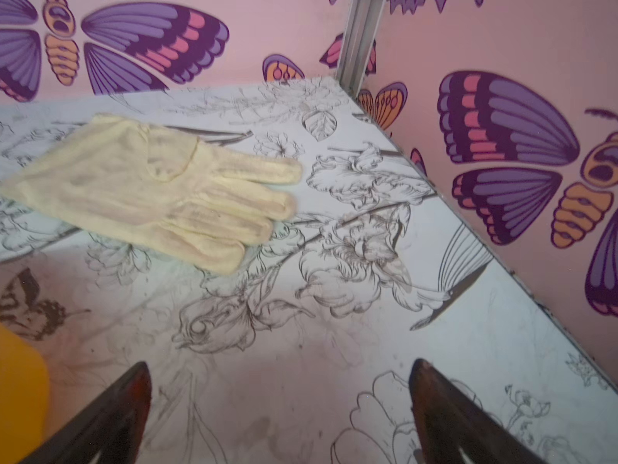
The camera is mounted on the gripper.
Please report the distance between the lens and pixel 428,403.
From the viewpoint of this photo, pixel 428,403 is 0.090m away.
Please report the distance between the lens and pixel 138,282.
From the viewpoint of this photo, pixel 138,282 is 0.179m away.
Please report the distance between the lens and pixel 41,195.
From the viewpoint of this photo, pixel 41,195 is 0.195m away.
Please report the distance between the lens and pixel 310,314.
From the viewpoint of this photo, pixel 310,314 is 0.188m away.
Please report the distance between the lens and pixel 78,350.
From the viewpoint of this photo, pixel 78,350 is 0.146m away.
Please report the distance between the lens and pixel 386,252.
From the viewpoint of this photo, pixel 386,252 is 0.232m away.
